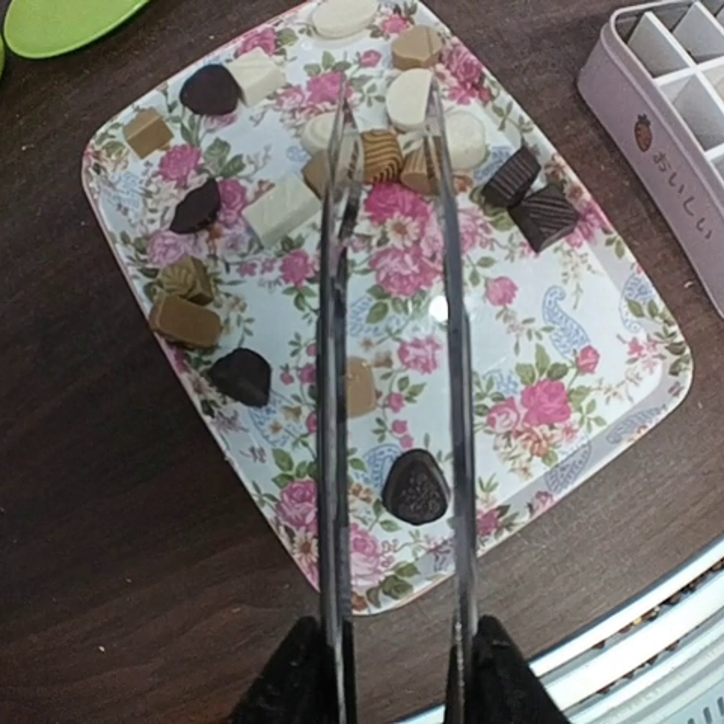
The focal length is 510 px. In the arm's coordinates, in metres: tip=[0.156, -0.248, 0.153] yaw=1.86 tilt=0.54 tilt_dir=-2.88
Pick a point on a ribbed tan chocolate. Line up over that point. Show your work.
Ribbed tan chocolate: at (383, 151)
Where the gripper would land: (391, 523)
Error right in the image ~ -0.004 m
Error up in the image ~ 0.169 m
Image right, in the arm's axes = (cos(yaw), sin(yaw)) = (cos(1.86), sin(1.86)) = (-0.285, 0.958)
Image up, in the arm's axes = (-sin(yaw), cos(yaw)) = (-0.958, -0.285)
Move = error right * image right + error up * image up = -0.004 * (-0.285, 0.958) + 0.169 * (-0.958, -0.285) = (-0.161, -0.052) m
Target = tip + move = (0.156, -0.248) + (-0.161, -0.052) = (-0.005, -0.300) m
Distance to move = sqrt((-0.161)**2 + (-0.052)**2) = 0.169 m
Lined up before moving (within 0.02 m)? 0.169 >= 0.02, so no
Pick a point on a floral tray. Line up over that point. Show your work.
Floral tray: at (581, 355)
Where the gripper would land: (391, 523)
Error right in the image ~ 0.093 m
Error up in the image ~ 0.080 m
Image right, in the arm's axes = (cos(yaw), sin(yaw)) = (cos(1.86), sin(1.86)) = (-0.285, 0.958)
Image up, in the arm's axes = (-sin(yaw), cos(yaw)) = (-0.958, -0.285)
Move = error right * image right + error up * image up = 0.093 * (-0.285, 0.958) + 0.080 * (-0.958, -0.285) = (-0.103, 0.066) m
Target = tip + move = (0.156, -0.248) + (-0.103, 0.066) = (0.053, -0.182) m
Distance to move = sqrt((-0.103)**2 + 0.066**2) = 0.122 m
Lined up before moving (within 0.02 m)? 0.122 >= 0.02, so no
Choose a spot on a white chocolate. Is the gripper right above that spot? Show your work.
White chocolate: at (260, 76)
Where the gripper would land: (391, 523)
Error right in the image ~ -0.072 m
Error up in the image ~ 0.229 m
Image right, in the arm's axes = (cos(yaw), sin(yaw)) = (cos(1.86), sin(1.86)) = (-0.285, 0.958)
Image up, in the arm's axes = (-sin(yaw), cos(yaw)) = (-0.958, -0.285)
Move = error right * image right + error up * image up = -0.072 * (-0.285, 0.958) + 0.229 * (-0.958, -0.285) = (-0.199, -0.134) m
Target = tip + move = (0.156, -0.248) + (-0.199, -0.134) = (-0.043, -0.382) m
Distance to move = sqrt((-0.199)**2 + (-0.134)**2) = 0.240 m
Lined up (within 0.02 m)? 0.240 >= 0.02, so no
